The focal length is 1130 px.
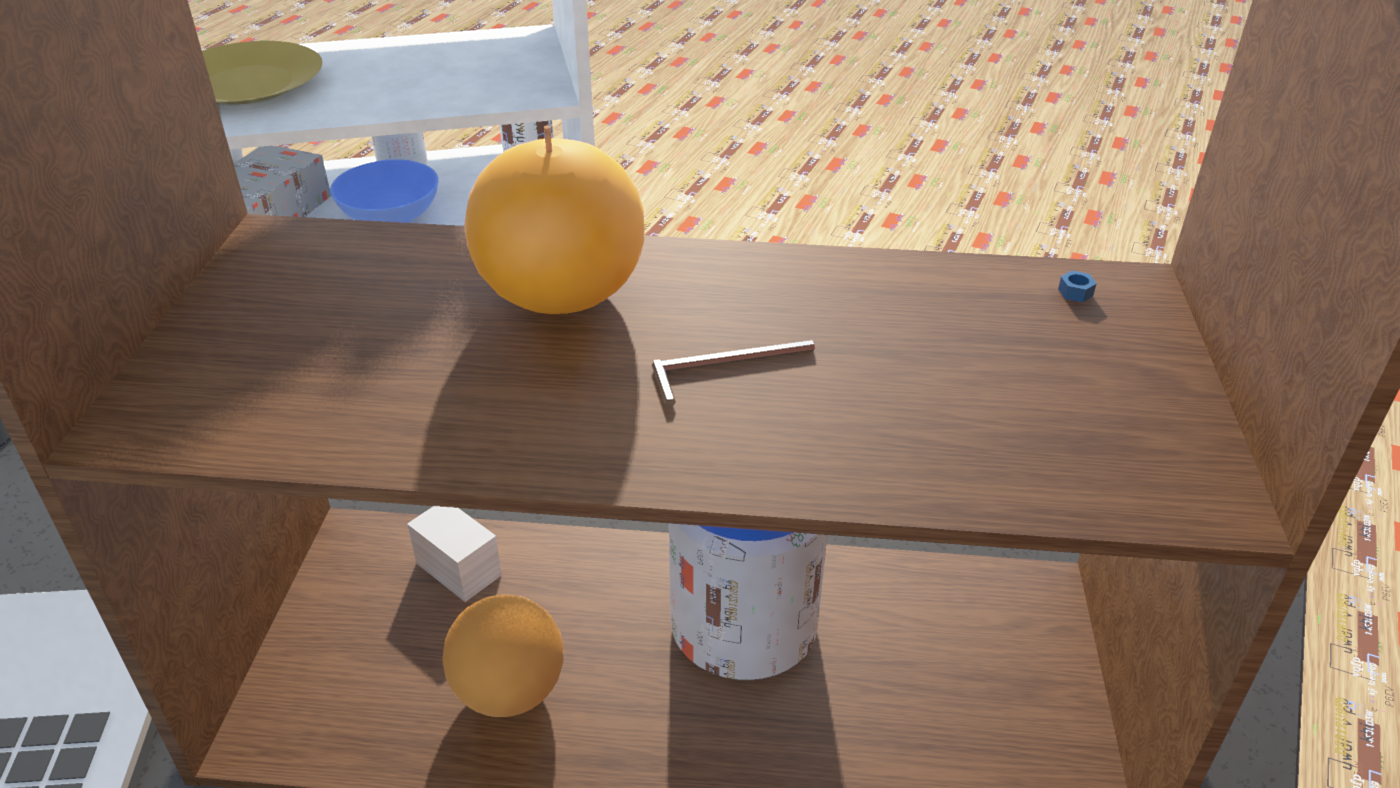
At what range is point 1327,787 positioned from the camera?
1.503 metres

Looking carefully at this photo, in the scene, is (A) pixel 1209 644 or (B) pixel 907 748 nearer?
(A) pixel 1209 644

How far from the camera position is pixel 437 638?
581 mm

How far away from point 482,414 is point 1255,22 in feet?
1.065

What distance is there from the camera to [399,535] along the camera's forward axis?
2.091ft

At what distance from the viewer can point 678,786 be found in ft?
1.689

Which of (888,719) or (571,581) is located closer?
(888,719)

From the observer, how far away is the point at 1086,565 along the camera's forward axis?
1.986 ft

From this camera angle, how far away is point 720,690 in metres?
0.556

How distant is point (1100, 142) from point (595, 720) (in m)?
2.801

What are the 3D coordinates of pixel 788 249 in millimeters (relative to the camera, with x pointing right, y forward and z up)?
(40, 510, 65)

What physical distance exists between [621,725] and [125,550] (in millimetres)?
232

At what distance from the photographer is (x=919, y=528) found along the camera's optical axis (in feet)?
1.228

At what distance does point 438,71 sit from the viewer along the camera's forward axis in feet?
4.946

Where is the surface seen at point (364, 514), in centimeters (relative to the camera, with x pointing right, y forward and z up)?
(-19.3, 65.0, -6.9)

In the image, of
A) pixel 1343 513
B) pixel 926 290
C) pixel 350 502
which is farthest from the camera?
pixel 1343 513

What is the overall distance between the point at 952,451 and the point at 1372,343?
13.4 centimetres
